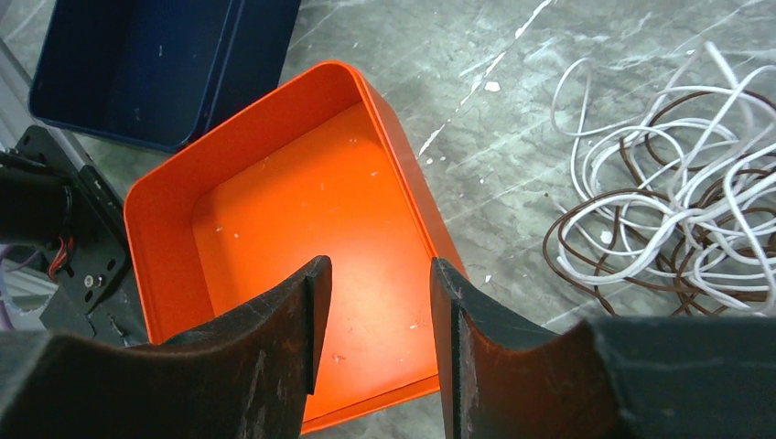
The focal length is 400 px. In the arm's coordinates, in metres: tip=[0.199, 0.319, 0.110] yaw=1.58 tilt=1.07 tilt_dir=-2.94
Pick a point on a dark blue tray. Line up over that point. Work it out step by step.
Dark blue tray: pixel (155, 66)
Where the gripper would land: (441, 273)
Error right in the image ≈ -0.254 m
Error up in the image ≈ 0.184 m
Image right, in the arm's axes = (cos(yaw), sin(yaw)) = (cos(1.58), sin(1.58)) = (-0.009, 1.000)
Image up, in the arm's axes = (-sin(yaw), cos(yaw)) = (-1.000, -0.009)
Move = error right × image right + error up × image up = -0.254 × (-0.009, 1.000) + 0.184 × (-1.000, -0.009) = (-0.182, -0.256) m
New position = tip + move = (0.199, 0.319) + (-0.182, -0.256) = (0.017, 0.063) m
Length of the move = √((-0.182)² + (-0.256)²) = 0.314 m
Lined up before moving (within 0.02 m)? 0.314 ≥ 0.02, so no
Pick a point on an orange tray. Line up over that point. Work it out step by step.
Orange tray: pixel (295, 187)
Where the gripper would land: (441, 273)
Error right in the image ≈ -0.104 m
Error up in the image ≈ 0.062 m
Image right, in the arm's axes = (cos(yaw), sin(yaw)) = (cos(1.58), sin(1.58)) = (-0.009, 1.000)
Image up, in the arm's axes = (-sin(yaw), cos(yaw)) = (-1.000, -0.009)
Move = error right × image right + error up × image up = -0.104 × (-0.009, 1.000) + 0.062 × (-1.000, -0.009) = (-0.061, -0.105) m
New position = tip + move = (0.199, 0.319) + (-0.061, -0.105) = (0.138, 0.214) m
Length of the move = √((-0.061)² + (-0.105)²) = 0.121 m
Lined up before moving (within 0.02 m)? 0.121 ≥ 0.02, so no
